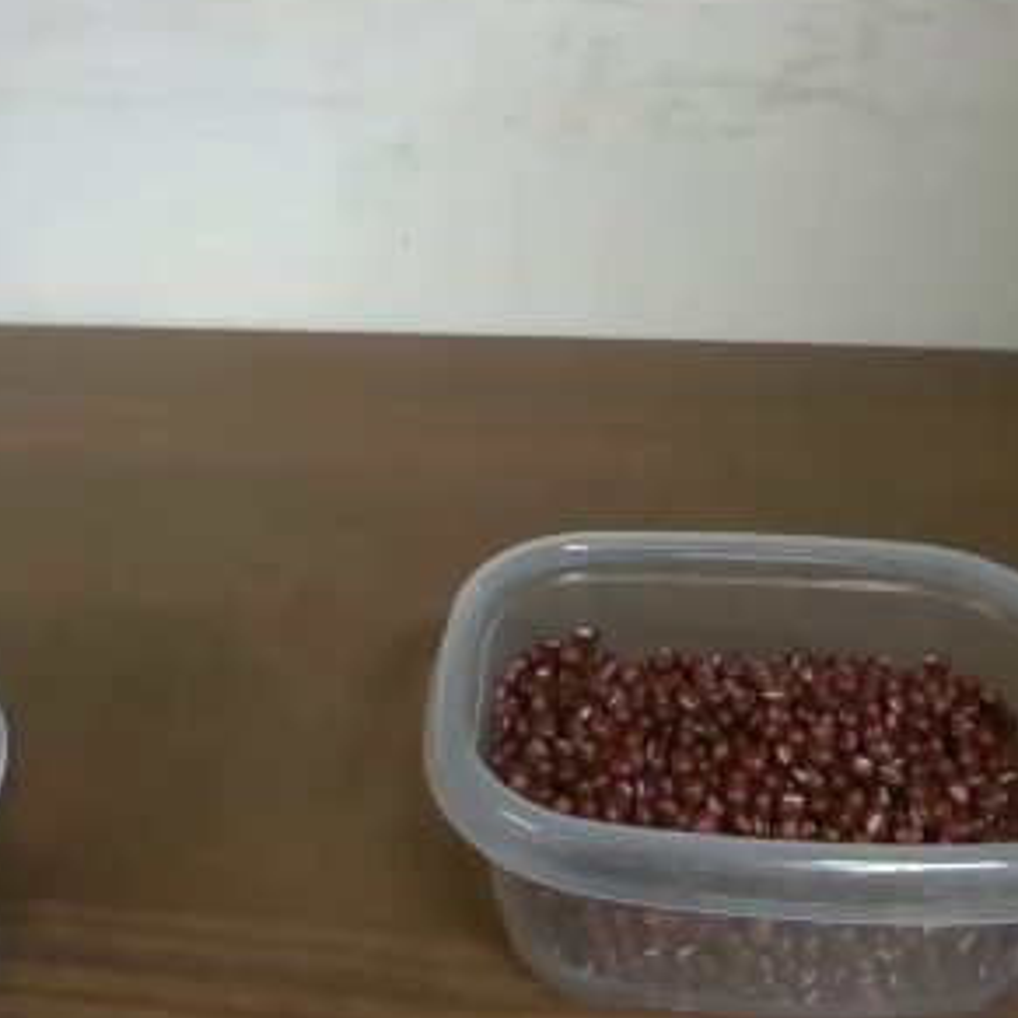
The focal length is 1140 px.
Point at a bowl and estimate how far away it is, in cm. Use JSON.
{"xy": [736, 925], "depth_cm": 23.7}
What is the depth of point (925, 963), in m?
0.245
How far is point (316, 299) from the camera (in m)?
0.618
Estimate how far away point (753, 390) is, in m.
0.563
